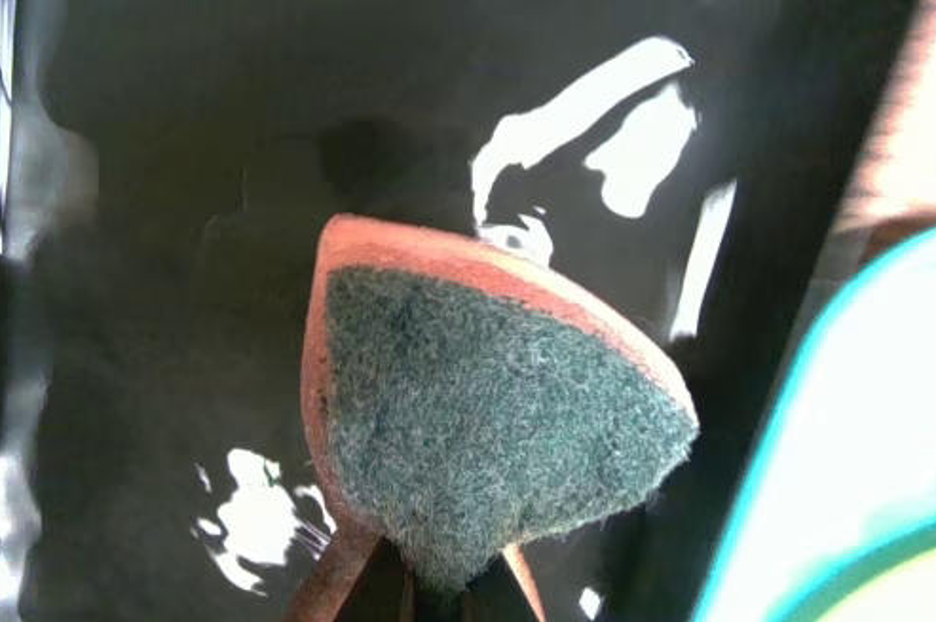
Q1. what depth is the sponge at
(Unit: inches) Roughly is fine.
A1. 3 inches.

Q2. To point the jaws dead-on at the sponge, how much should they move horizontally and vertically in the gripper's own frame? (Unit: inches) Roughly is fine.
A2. 0 inches to the right, 1 inch up.

